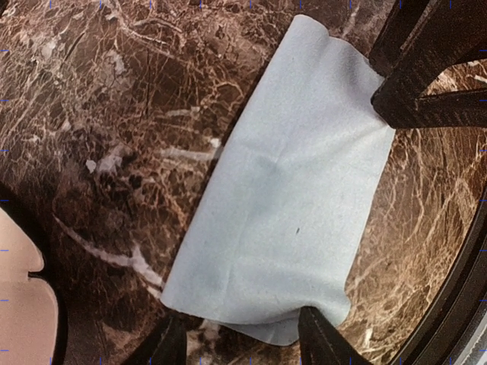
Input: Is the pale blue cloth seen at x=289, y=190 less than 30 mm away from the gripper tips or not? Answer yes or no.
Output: no
